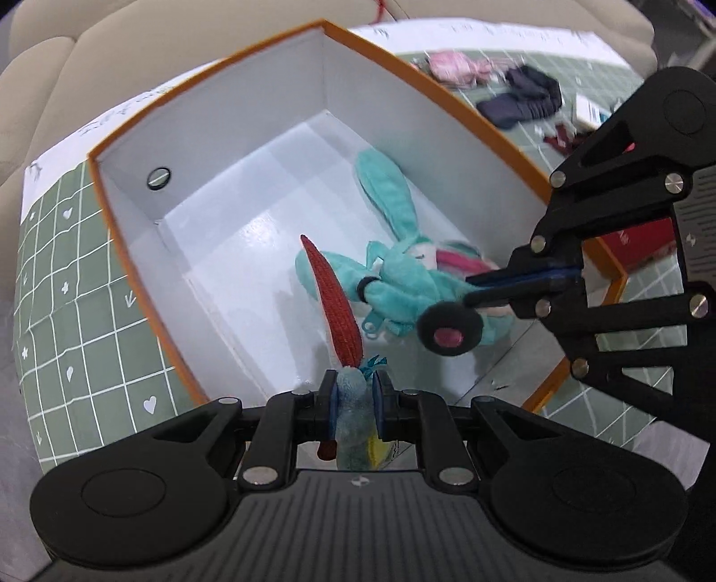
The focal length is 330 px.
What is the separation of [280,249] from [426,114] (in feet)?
0.515

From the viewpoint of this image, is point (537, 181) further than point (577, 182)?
Yes

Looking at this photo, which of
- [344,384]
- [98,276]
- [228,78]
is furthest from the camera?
[98,276]

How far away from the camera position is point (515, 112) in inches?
12.56

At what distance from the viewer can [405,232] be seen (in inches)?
10.65

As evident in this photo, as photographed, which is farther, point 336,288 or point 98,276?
point 98,276

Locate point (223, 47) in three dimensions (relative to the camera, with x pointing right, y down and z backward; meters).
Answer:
(-0.204, -0.380, -0.365)

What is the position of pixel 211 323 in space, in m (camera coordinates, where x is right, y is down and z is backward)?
(-0.117, 0.019, -0.248)

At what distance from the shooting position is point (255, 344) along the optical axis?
0.818ft

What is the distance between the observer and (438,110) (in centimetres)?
19.9

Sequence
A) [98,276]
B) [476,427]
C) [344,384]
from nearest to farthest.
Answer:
[476,427] → [344,384] → [98,276]

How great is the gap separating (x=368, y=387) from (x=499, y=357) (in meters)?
0.150

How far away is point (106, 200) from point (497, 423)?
23.2 centimetres

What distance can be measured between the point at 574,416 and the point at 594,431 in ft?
0.104

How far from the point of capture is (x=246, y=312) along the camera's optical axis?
0.837 feet

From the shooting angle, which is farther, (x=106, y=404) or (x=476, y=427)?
(x=106, y=404)

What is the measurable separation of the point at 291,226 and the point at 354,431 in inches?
7.51

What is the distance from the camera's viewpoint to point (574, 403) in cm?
24.2

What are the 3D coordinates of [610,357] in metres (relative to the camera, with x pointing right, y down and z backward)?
(0.084, 0.019, -0.088)

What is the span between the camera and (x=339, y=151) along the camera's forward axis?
29.8 cm

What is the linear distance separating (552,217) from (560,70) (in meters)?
0.501

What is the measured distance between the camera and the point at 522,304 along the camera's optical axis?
0.130m

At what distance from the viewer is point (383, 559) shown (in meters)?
0.037
